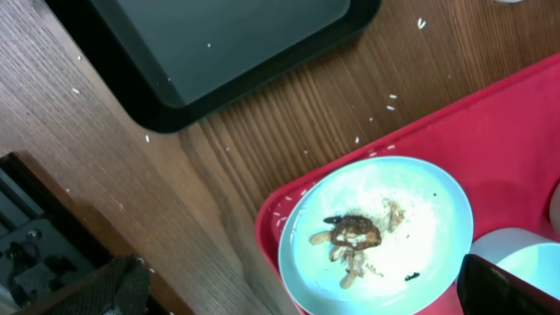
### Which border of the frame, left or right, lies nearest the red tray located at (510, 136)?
right

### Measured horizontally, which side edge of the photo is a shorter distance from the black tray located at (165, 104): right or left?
left

